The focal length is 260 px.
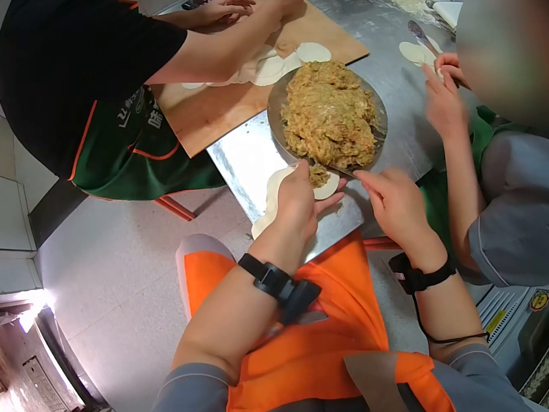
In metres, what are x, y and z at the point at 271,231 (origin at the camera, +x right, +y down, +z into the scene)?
(-0.004, 0.033, 0.337)

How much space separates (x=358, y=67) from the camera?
0.494 meters

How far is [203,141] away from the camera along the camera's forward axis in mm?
469

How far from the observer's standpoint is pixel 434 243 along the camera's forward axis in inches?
12.07

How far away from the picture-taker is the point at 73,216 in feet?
3.529

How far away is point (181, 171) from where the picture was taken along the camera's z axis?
1.873 ft

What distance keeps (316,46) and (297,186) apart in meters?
0.368

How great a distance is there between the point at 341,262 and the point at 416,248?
23.1cm

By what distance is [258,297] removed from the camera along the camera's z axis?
11.87 inches

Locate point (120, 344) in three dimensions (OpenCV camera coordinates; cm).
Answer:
(-76.0, 67.6, 95.1)

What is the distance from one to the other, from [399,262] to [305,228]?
0.177 metres

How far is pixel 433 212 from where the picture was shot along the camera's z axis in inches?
19.91

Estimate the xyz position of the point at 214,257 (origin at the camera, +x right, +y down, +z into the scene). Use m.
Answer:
(-0.154, 0.133, 0.635)

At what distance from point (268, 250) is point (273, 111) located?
0.827ft

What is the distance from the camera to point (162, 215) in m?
1.084

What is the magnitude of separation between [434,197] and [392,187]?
26.8cm

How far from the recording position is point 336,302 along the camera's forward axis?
472mm
